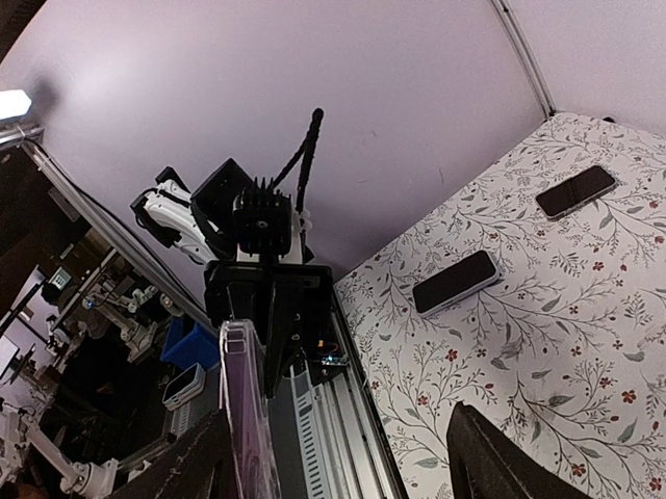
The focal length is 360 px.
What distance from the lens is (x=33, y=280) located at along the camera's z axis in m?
2.973

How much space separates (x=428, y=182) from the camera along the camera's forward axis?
2.654ft

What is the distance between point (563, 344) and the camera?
1.209 feet

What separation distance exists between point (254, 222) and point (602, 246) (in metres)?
0.484

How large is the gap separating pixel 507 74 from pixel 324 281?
0.764m

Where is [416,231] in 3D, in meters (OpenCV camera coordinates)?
(0.176, -0.036, 0.746)

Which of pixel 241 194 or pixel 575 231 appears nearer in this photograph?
pixel 241 194

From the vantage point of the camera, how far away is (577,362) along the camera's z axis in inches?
13.38

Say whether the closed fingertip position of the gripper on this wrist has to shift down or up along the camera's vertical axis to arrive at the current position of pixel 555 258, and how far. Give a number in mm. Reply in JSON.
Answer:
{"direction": "up", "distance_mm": 37}

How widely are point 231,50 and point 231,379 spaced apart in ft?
2.244

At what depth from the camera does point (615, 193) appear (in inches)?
17.87

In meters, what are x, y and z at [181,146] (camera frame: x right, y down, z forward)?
(-0.316, -0.211, 0.667)

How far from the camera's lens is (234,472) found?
0.302 ft

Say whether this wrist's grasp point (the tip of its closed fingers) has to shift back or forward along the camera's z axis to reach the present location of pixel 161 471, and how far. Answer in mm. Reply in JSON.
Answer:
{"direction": "back", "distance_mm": 33}

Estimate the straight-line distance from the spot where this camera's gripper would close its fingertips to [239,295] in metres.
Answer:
0.165

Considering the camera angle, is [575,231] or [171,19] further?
[171,19]

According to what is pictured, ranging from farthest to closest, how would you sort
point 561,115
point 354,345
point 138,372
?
point 138,372, point 561,115, point 354,345

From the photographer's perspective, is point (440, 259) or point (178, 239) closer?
point (178, 239)

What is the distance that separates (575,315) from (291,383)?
497 mm

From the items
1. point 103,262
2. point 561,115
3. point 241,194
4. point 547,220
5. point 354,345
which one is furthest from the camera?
point 103,262

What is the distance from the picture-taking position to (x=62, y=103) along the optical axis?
1.849ft

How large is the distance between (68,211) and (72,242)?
8.5cm

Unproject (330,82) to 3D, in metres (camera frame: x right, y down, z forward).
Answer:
(-0.009, -0.338, 0.672)

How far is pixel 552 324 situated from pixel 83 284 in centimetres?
105.3

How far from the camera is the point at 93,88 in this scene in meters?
0.569

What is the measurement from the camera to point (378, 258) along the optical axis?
2.514 ft

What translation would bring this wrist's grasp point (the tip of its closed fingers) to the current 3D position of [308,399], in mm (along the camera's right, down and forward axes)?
(-47, 211, 484)
